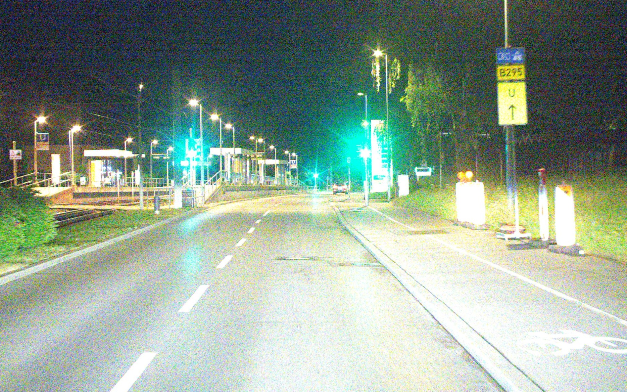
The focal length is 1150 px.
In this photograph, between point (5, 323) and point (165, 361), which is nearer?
point (165, 361)

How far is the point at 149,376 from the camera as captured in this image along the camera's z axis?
29.4 ft

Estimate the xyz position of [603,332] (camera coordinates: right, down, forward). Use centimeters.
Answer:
(270, 126, 1074)

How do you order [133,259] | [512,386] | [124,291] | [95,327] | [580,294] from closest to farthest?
[512,386] → [95,327] → [580,294] → [124,291] → [133,259]

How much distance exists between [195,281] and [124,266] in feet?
9.74

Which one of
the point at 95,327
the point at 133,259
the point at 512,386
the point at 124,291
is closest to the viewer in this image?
the point at 512,386

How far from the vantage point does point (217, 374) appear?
29.8ft

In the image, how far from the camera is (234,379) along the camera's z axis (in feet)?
29.8

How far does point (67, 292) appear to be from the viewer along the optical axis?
603 inches

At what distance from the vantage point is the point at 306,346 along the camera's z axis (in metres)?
10.6

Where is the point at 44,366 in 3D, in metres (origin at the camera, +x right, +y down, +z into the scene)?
(-2.20, 1.38, 9.38)

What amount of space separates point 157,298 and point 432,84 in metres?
49.0

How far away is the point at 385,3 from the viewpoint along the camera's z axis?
4111 cm

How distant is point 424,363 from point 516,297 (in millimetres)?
4422

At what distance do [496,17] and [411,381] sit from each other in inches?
1370

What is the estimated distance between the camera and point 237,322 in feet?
41.0

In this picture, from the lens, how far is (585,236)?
19957mm

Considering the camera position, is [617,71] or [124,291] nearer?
[124,291]

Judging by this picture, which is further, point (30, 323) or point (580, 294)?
point (580, 294)

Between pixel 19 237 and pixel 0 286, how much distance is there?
13.5ft

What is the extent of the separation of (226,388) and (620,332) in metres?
4.07

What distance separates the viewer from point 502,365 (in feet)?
30.0

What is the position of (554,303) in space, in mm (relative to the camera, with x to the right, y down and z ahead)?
(2766, 1222, 13222)
